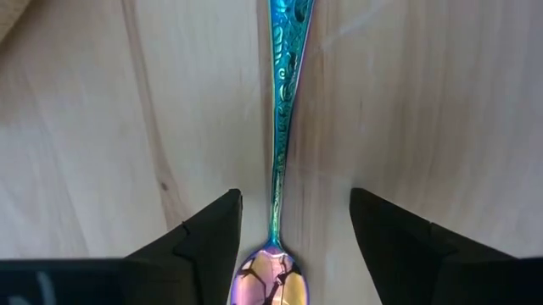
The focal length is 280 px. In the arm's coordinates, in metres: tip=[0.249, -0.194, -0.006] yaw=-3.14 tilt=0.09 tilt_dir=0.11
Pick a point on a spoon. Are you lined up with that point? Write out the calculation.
Spoon: pixel (280, 144)
Where the gripper would land: (299, 200)
Error right in the image: about -0.008 m
Error up in the image: about 0.024 m
Image right, in the arm's axes = (cos(yaw), sin(yaw)) = (cos(-3.14), sin(-3.14)) = (-1.000, -0.002)
Image up, in the arm's axes = (-sin(yaw), cos(yaw)) = (0.002, -1.000)
Move = error right * image right + error up * image up = -0.008 * (-1.000, -0.002) + 0.024 * (0.002, -1.000) = (0.008, -0.024) m
Goal = tip + move = (0.249, -0.194) + (0.008, -0.024) = (0.257, -0.218) m
Distance to move = sqrt(0.008^2 + (-0.024)^2) = 0.025 m
Lined up (within 0.02 m)? 0.025 >= 0.02, so no
